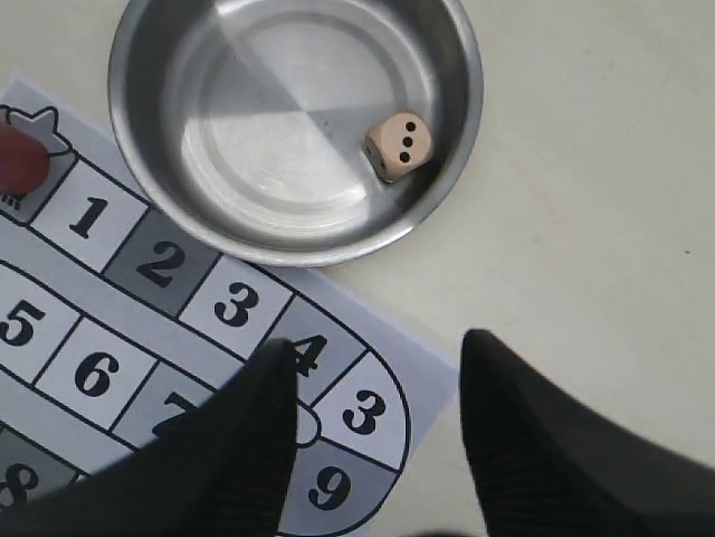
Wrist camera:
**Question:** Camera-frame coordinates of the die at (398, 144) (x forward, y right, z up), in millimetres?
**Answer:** (279, 21, 52)

